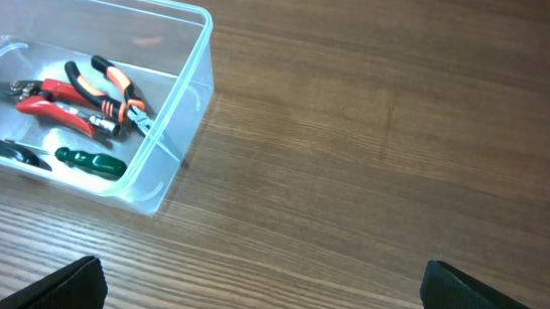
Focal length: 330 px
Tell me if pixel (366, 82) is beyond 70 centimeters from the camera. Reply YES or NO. NO
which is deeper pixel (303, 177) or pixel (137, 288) pixel (303, 177)
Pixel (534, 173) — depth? about 33.4 centimeters
